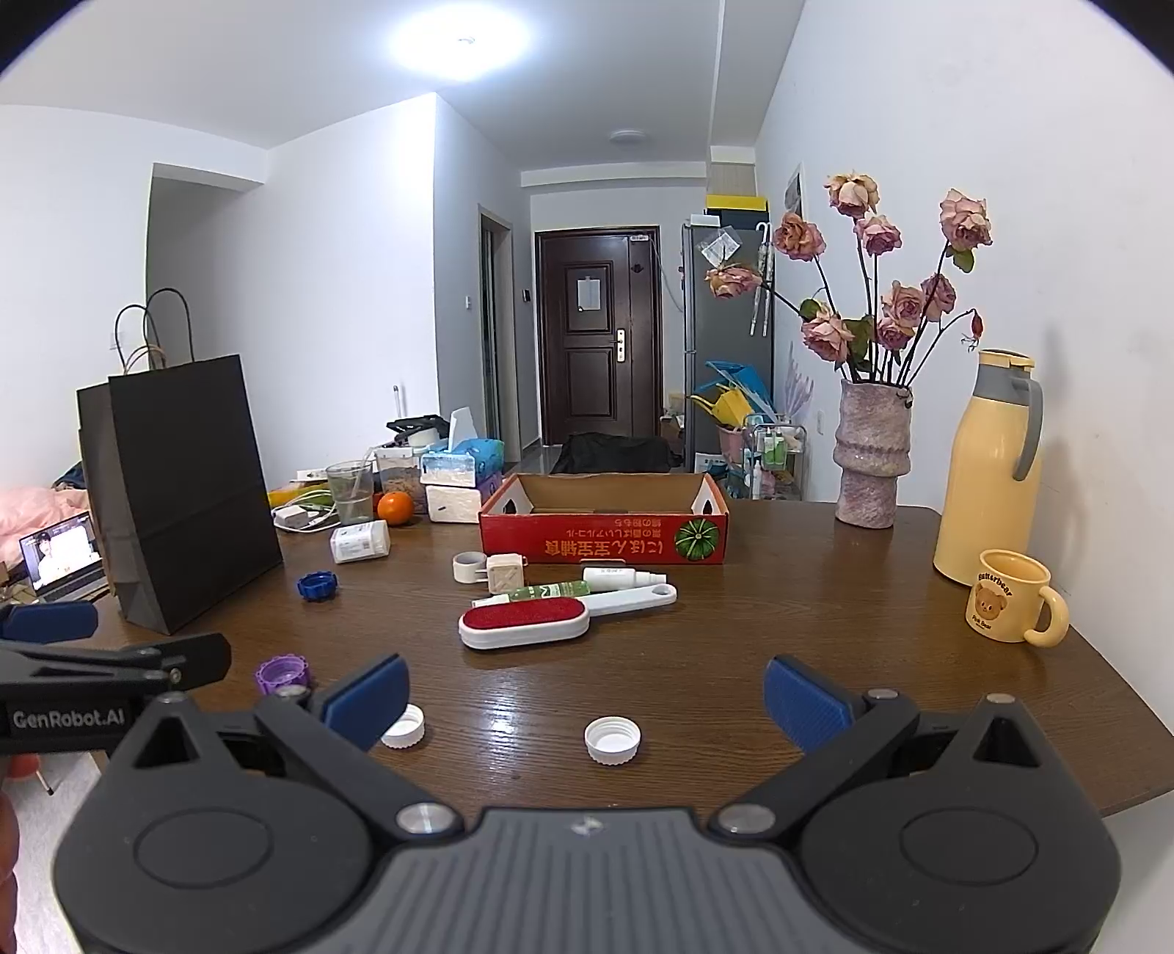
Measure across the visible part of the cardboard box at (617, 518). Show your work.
Physical size ~ 32.4 cm
Edges: (480, 518), (728, 518)
Size in the image = 728 - 480 = 248 px
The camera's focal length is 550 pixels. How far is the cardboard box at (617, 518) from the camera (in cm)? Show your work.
Distance from the camera = focal length * physical size / size in the image = 550 * 32.4 / 248 = 71.9 cm
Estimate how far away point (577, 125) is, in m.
3.196
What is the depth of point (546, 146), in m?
3.604
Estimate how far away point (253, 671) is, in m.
0.475
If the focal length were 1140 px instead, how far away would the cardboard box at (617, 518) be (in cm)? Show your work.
Distance from the camera = focal length * physical size / size in the image = 1140 * 32.4 / 248 = 148.9 cm
